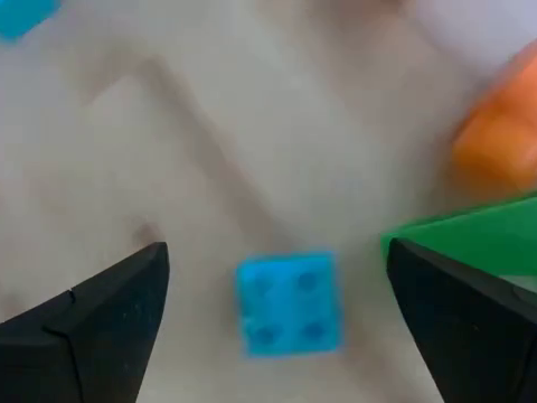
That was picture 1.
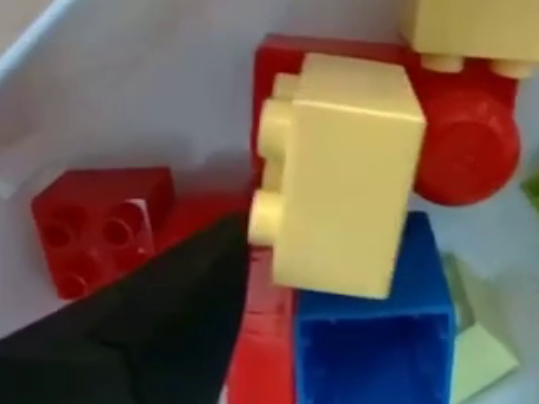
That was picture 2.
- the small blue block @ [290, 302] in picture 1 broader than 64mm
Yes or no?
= No
